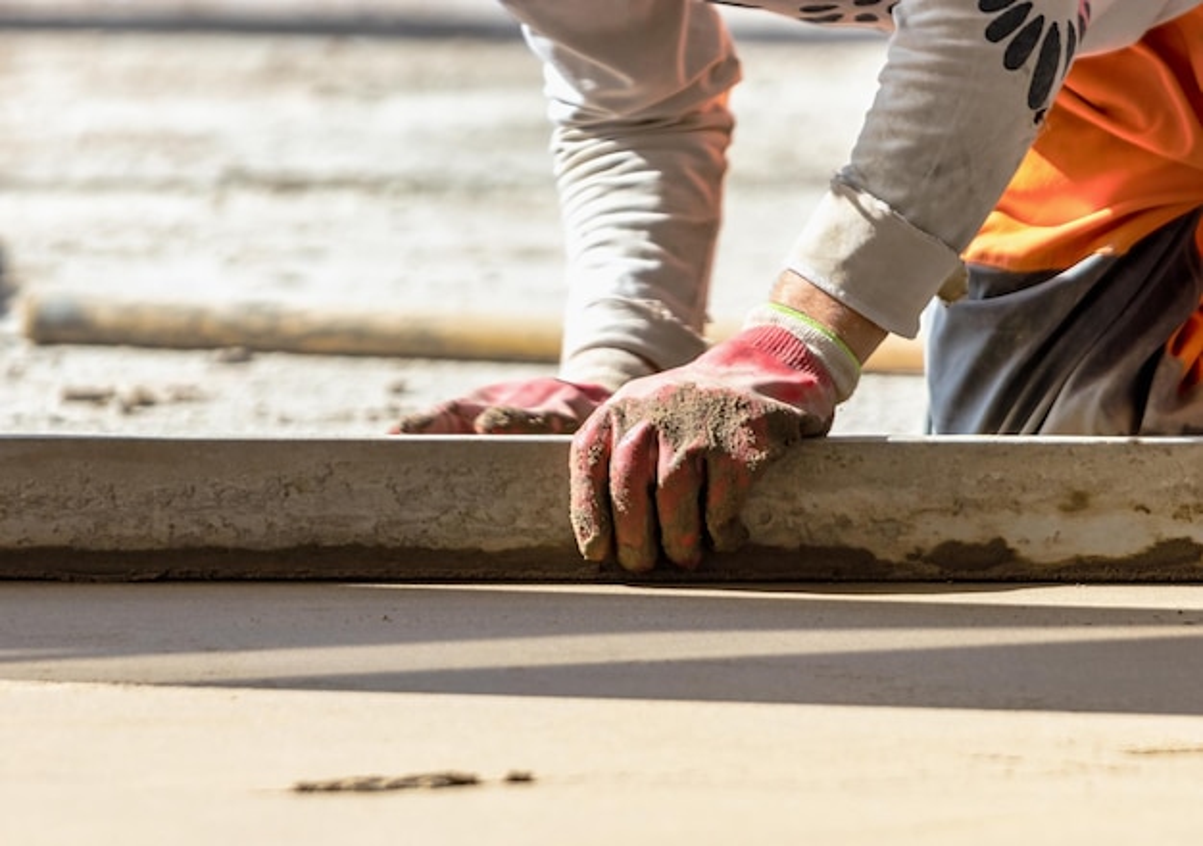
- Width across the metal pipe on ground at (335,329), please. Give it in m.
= 0.05
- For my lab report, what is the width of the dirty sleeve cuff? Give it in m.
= 0.09
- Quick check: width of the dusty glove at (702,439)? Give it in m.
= 0.11
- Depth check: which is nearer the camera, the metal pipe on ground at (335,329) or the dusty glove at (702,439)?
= dusty glove
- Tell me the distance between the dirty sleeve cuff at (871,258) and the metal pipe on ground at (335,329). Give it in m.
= 1.39
